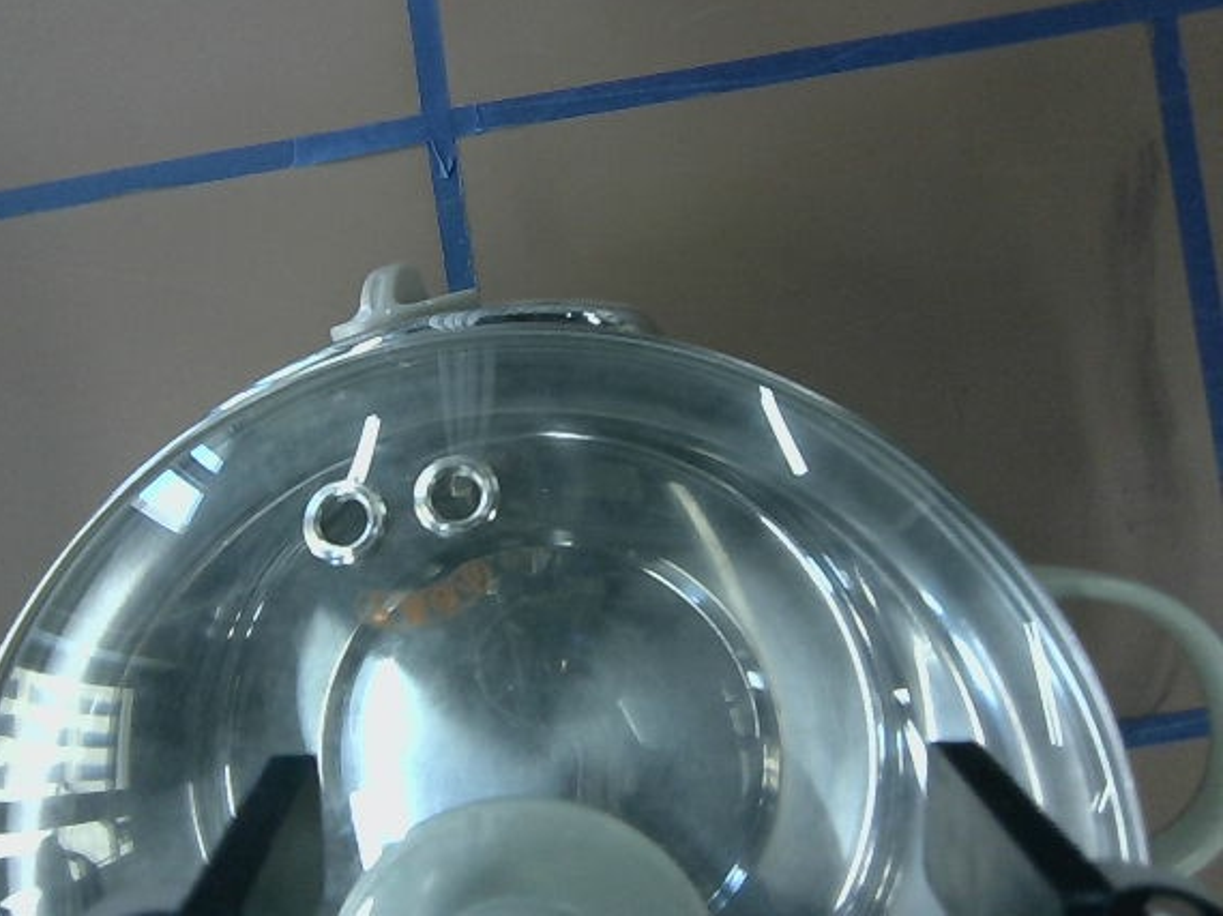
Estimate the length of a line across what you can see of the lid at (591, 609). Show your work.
Actual size ≈ 20.6 cm
Endpoints: (23, 611), (1053, 609)
Size in the image = √((1053 − 23)² + (611 − 609)²) = 1030 px
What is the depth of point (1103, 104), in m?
0.323
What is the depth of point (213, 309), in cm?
33.6
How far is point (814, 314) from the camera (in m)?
0.327
